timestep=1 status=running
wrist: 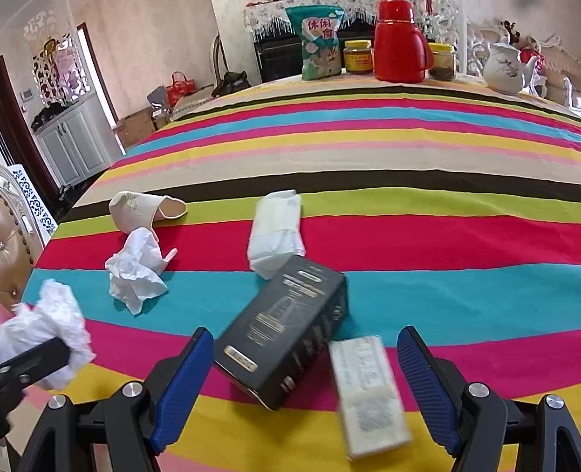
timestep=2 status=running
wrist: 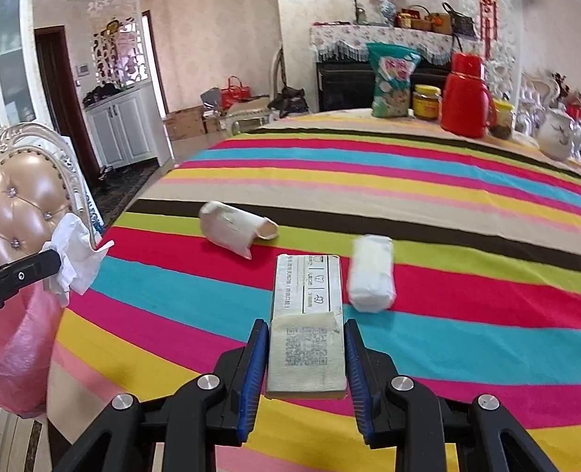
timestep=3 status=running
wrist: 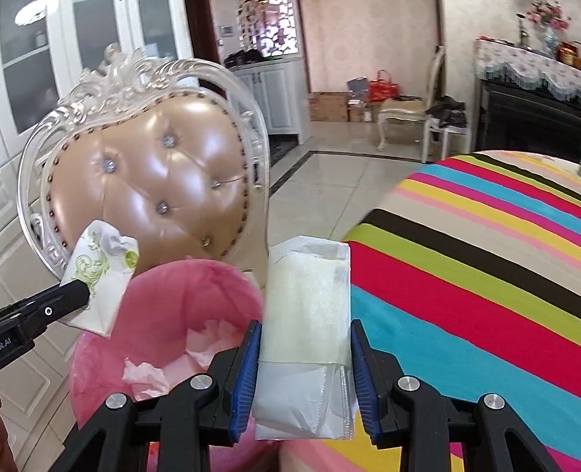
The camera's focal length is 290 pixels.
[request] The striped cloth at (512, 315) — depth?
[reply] 23.5 centimeters
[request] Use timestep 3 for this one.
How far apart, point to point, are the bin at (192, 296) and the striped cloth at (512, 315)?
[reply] 38.6 centimeters
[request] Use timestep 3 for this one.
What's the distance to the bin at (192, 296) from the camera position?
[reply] 35.0 centimeters
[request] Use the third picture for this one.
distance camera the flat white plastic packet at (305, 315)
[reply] 11.3 centimeters
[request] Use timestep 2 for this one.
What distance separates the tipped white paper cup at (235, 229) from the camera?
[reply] 32.4 centimeters
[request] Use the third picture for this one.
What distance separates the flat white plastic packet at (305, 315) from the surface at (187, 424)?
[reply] 6.6 centimeters
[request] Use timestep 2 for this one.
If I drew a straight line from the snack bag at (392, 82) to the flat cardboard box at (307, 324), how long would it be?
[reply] 81.3 centimeters
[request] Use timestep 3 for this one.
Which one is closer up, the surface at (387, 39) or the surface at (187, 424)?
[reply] the surface at (187, 424)
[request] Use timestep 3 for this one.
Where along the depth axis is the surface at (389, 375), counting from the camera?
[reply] 7.8 centimeters
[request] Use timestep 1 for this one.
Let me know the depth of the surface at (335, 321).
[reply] 16.6 centimeters
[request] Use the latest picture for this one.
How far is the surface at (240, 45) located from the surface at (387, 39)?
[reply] 189.4 centimeters
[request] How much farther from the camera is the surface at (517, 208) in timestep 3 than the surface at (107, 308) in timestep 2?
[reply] 10.0 centimeters
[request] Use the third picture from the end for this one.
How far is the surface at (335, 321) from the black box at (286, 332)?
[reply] 3.8 centimeters
